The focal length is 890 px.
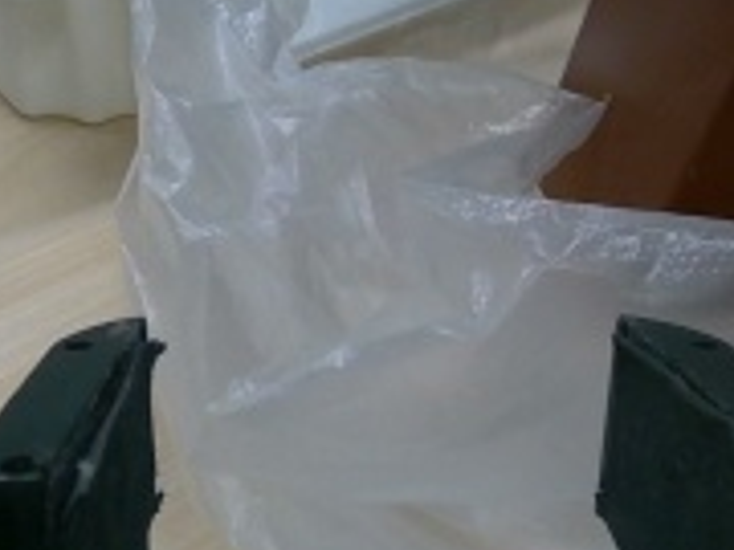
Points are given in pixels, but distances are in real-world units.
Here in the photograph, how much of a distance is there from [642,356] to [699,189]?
0.088m

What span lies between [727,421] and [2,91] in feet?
0.843

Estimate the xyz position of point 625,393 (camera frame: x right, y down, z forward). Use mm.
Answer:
(28, 13, 97)

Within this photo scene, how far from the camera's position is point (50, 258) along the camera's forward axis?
0.240 metres

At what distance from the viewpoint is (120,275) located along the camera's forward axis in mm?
239

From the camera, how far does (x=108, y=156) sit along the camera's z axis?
10.85 inches

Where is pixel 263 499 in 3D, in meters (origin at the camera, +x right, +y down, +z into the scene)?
(-0.023, 0.048, 0.187)

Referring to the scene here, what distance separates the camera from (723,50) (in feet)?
0.518

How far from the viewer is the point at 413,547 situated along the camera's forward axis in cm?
18.7

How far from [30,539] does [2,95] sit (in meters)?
0.245

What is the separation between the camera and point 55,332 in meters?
0.221

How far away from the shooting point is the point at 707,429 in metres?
0.082

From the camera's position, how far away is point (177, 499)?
192 millimetres

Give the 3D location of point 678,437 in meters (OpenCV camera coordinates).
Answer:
(0.030, 0.016, 0.086)

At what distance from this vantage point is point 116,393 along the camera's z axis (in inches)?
3.37

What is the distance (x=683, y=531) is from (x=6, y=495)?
61 mm
